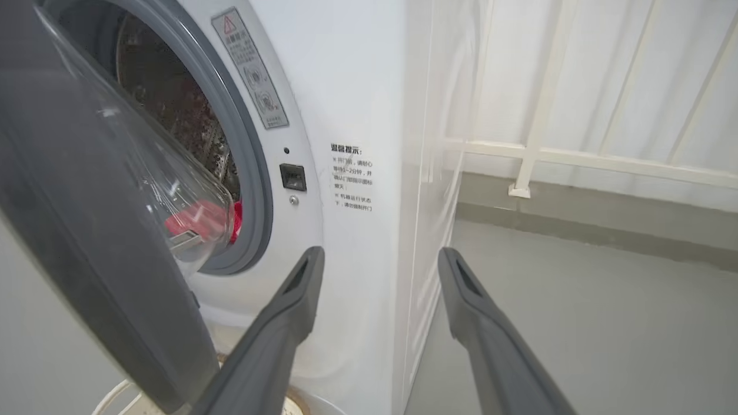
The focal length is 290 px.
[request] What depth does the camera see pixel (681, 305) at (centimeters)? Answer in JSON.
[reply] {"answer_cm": 65.9}
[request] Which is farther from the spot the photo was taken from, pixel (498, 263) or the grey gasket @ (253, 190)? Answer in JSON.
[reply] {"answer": "pixel (498, 263)"}
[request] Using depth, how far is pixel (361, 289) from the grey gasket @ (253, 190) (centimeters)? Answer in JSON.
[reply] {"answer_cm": 13.1}
